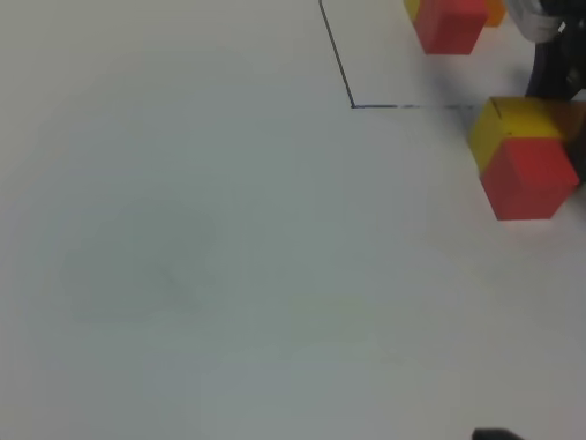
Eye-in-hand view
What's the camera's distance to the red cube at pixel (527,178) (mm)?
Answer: About 447 mm.
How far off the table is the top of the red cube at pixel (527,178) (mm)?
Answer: About 40 mm.
